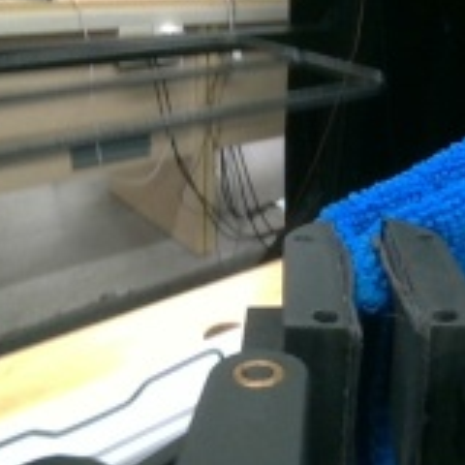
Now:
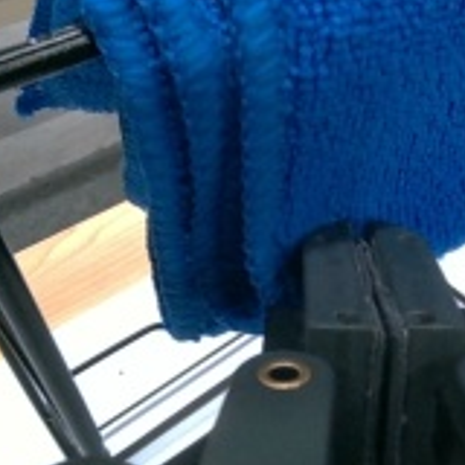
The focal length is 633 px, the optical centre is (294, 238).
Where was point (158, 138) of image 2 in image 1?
moved
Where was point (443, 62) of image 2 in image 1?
moved
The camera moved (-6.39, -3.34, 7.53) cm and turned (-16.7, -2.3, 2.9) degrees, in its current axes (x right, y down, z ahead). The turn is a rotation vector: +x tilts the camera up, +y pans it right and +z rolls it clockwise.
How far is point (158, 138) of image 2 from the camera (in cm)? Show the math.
Match in image 1: it moved, so can't triangulate
Estimated depth: about 9.4 cm
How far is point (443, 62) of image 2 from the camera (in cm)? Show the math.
Match in image 1: it moved, so can't triangulate
Estimated depth: about 10.0 cm
